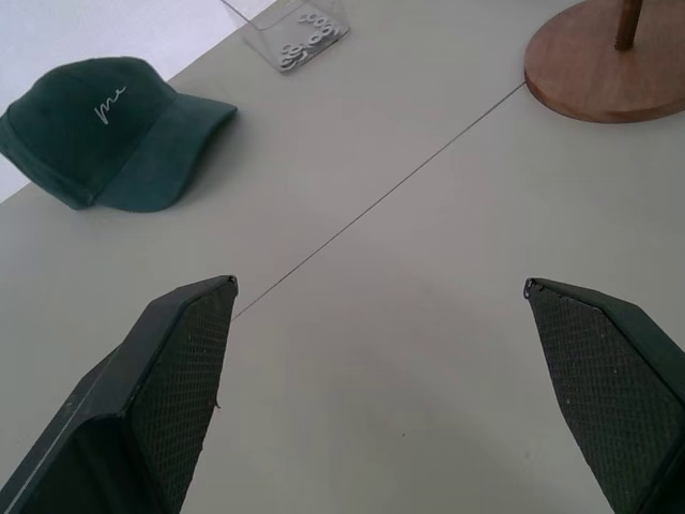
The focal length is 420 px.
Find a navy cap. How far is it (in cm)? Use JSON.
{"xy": [107, 134], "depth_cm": 43.5}
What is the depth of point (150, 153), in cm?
43.4
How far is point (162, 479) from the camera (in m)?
0.063
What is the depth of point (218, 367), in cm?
9.0
